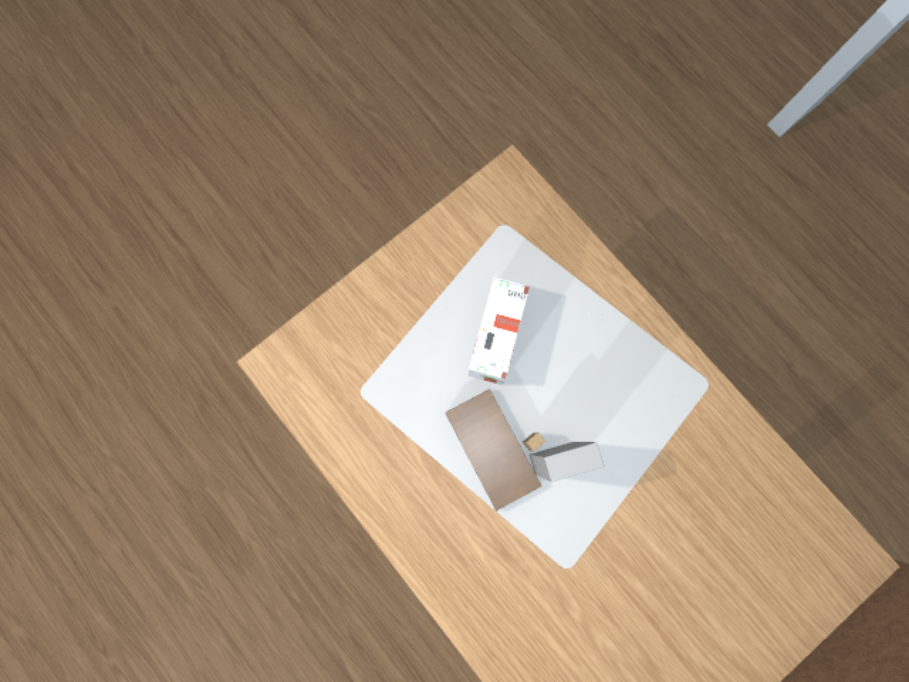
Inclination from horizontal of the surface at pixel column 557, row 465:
0°
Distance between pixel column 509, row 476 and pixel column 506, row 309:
0.299 meters
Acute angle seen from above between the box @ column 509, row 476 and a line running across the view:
62°
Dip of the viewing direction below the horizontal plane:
80°
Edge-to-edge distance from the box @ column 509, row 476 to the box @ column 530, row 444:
0.009 meters
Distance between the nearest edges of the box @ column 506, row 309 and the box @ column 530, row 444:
0.105 meters
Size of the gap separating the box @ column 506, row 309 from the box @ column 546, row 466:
0.137 meters
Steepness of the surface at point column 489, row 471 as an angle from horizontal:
0°
